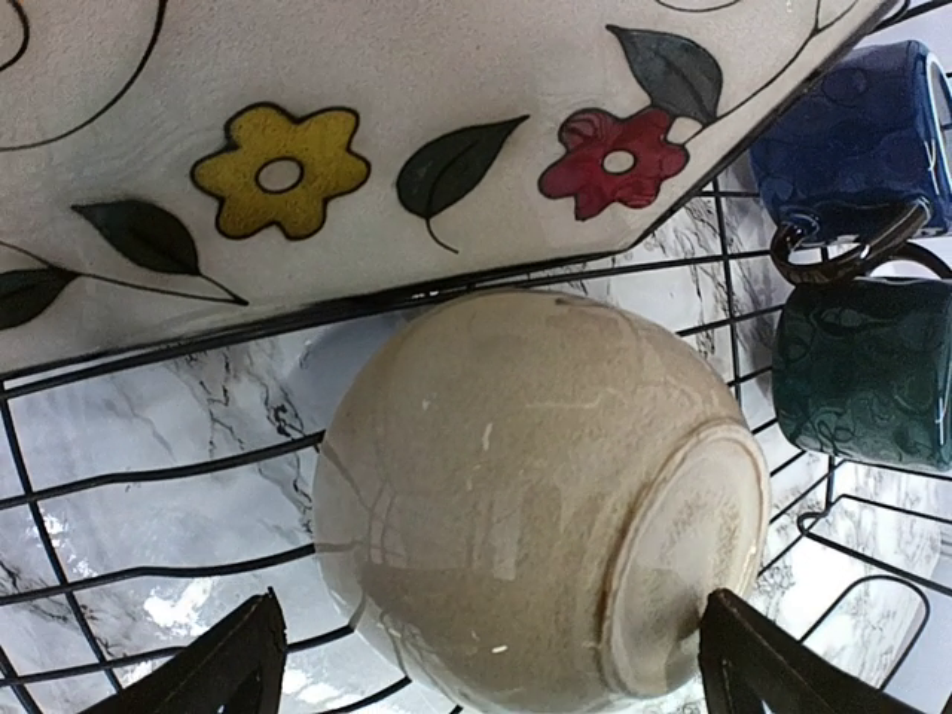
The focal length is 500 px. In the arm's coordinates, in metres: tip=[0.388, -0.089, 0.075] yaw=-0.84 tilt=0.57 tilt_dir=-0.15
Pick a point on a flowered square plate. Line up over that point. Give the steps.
Flowered square plate: at (223, 164)
Spot straight below the gripper: (490, 628)
Error right in the picture ≈ -0.046 m
Error up in the picture ≈ 0.091 m
Picture right, in the arm's axes = (cos(yaw), sin(yaw)) = (cos(-0.84), sin(-0.84)) = (0.667, -0.745)
Picture up, in the arm's axes = (-sin(yaw), cos(yaw)) = (0.745, 0.667)
Move = error right * picture right + error up * picture up = -0.046 * (0.667, -0.745) + 0.091 * (0.745, 0.667) = (0.037, 0.095) m
Goal = tip + move = (0.388, -0.089) + (0.037, 0.095) = (0.425, 0.006) m
Distance to move = sqrt(0.037^2 + 0.095^2) = 0.102 m
Lined up already (within 0.02 m)? 0.102 >= 0.02, so no
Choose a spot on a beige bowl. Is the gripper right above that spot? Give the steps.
Beige bowl: at (540, 484)
Spot straight below the gripper: (490, 628)
Error right in the picture ≈ 0.002 m
Error up in the picture ≈ 0.035 m
Picture right, in the arm's axes = (cos(yaw), sin(yaw)) = (cos(-0.84), sin(-0.84)) = (0.667, -0.745)
Picture up, in the arm's axes = (-sin(yaw), cos(yaw)) = (0.745, 0.667)
Move = error right * picture right + error up * picture up = 0.002 * (0.667, -0.745) + 0.035 * (0.745, 0.667) = (0.027, 0.022) m
Goal = tip + move = (0.388, -0.089) + (0.027, 0.022) = (0.415, -0.067) m
Distance to move = sqrt(0.027^2 + 0.022^2) = 0.035 m
Lined up (within 0.02 m)? 0.035 >= 0.02, so no
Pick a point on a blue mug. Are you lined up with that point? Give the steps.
Blue mug: at (851, 164)
Spot straight below the gripper: (490, 628)
Error right in the picture ≈ 0.155 m
Error up in the picture ≈ 0.124 m
Picture right, in the arm's axes = (cos(yaw), sin(yaw)) = (cos(-0.84), sin(-0.84)) = (0.667, -0.745)
Picture up, in the arm's axes = (-sin(yaw), cos(yaw)) = (0.745, 0.667)
Move = error right * picture right + error up * picture up = 0.155 * (0.667, -0.745) + 0.124 * (0.745, 0.667) = (0.196, -0.033) m
Goal = tip + move = (0.388, -0.089) + (0.196, -0.033) = (0.584, -0.122) m
Distance to move = sqrt(0.196^2 + (-0.033)^2) = 0.199 m
Lined up (within 0.02 m)? 0.199 >= 0.02, so no
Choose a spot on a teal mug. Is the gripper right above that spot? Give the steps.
Teal mug: at (860, 345)
Spot straight below the gripper: (490, 628)
Error right in the picture ≈ 0.168 m
Error up in the picture ≈ 0.053 m
Picture right, in the arm's axes = (cos(yaw), sin(yaw)) = (cos(-0.84), sin(-0.84)) = (0.667, -0.745)
Picture up, in the arm's axes = (-sin(yaw), cos(yaw)) = (0.745, 0.667)
Move = error right * picture right + error up * picture up = 0.168 * (0.667, -0.745) + 0.053 * (0.745, 0.667) = (0.152, -0.090) m
Goal = tip + move = (0.388, -0.089) + (0.152, -0.090) = (0.540, -0.179) m
Distance to move = sqrt(0.152^2 + (-0.090)^2) = 0.177 m
Lined up (within 0.02 m)? 0.177 >= 0.02, so no
